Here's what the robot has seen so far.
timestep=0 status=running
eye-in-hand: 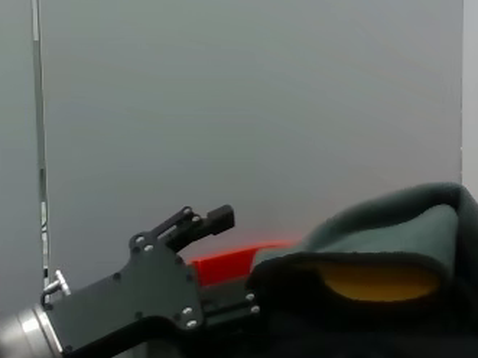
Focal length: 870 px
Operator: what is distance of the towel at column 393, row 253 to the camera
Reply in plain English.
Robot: I'd say 20.7 inches.
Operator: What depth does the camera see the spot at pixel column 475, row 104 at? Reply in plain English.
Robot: About 30.8 inches.
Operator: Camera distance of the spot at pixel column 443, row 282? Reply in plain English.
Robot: That's 20.9 inches.
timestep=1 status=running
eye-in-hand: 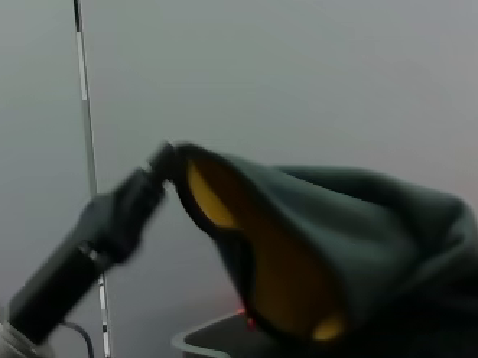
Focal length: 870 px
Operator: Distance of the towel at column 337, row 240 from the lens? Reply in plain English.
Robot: Somewhere near 20.1 inches.
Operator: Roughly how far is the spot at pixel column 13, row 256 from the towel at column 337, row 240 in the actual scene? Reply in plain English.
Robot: It's about 12.0 inches.
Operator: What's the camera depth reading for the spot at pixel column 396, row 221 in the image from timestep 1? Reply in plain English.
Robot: It's 21.2 inches away.
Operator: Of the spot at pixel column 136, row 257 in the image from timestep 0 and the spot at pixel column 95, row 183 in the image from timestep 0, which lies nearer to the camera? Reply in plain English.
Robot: It's the spot at pixel column 136, row 257 in the image from timestep 0.
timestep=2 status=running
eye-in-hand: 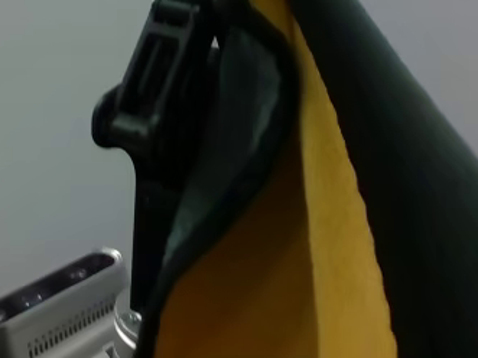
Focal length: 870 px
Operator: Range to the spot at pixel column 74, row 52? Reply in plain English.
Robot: 27.6 inches from the camera.
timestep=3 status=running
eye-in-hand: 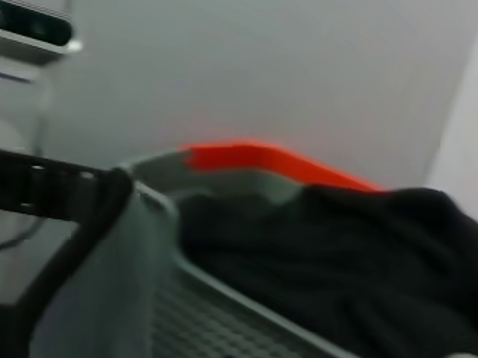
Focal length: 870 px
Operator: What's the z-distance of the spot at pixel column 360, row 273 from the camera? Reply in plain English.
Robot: Somewhere near 22.7 inches.
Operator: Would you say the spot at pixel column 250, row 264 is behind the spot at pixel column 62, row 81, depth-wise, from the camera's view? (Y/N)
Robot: N
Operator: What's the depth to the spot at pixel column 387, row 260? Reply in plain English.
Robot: Approximately 23.1 inches.
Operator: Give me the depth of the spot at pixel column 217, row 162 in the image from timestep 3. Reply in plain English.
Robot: Looks like 29.9 inches.
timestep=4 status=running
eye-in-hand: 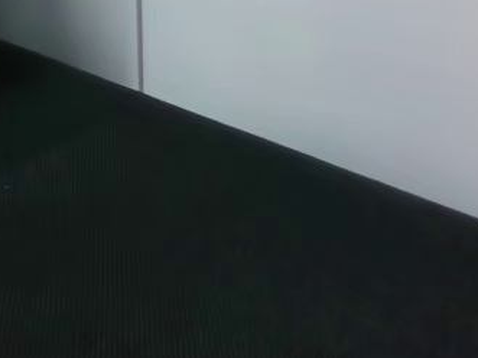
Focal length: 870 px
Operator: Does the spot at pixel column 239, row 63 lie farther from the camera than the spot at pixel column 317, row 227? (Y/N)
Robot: Y
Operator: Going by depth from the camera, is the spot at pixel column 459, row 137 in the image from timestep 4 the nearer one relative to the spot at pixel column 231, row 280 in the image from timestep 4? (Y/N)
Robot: N
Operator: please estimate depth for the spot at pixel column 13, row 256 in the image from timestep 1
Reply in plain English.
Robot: The depth is 27.6 inches.
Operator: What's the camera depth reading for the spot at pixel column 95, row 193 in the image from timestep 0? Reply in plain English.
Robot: It's about 28.0 inches away.
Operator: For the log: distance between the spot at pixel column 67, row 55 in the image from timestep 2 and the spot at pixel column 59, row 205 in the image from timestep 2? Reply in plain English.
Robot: About 4.9 inches.
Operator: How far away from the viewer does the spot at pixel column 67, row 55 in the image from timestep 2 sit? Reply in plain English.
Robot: Looks like 27.6 inches.
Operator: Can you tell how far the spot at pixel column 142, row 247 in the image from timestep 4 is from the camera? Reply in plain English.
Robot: Roughly 13.9 inches.
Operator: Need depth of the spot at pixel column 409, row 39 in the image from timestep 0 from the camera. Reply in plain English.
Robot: I'd say 30.7 inches.
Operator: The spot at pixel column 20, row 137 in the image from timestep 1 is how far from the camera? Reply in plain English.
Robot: The camera is 27.5 inches from the spot at pixel column 20, row 137 in the image from timestep 1.
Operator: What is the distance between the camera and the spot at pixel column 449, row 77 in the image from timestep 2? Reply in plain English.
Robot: 29.0 inches or so.
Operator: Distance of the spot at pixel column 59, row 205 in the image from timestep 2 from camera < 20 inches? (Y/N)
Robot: N
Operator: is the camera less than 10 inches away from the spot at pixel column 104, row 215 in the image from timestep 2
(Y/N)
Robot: N
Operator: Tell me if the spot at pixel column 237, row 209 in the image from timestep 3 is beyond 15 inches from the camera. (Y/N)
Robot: Y
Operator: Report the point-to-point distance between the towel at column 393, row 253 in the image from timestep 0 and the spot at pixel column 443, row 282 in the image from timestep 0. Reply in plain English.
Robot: They're about 1.3 inches apart.
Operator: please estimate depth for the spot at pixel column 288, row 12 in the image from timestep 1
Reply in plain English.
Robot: 29.9 inches or so.
